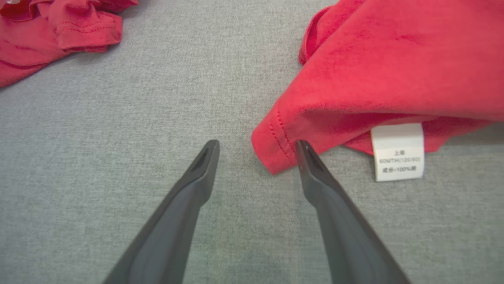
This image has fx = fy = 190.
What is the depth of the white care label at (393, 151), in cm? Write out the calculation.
Real span ≈ 2.8 cm
Edges: (373, 154), (424, 149)
Span in the image = √((424 − 373)² + (154 − 149)²) = 51 px
Depth = focal length × real span ÷ span in the image = 190 × 2.8 ÷ 51 = 10.4 cm
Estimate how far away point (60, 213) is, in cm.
11.6
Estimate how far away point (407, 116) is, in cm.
9.9
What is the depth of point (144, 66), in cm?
15.5
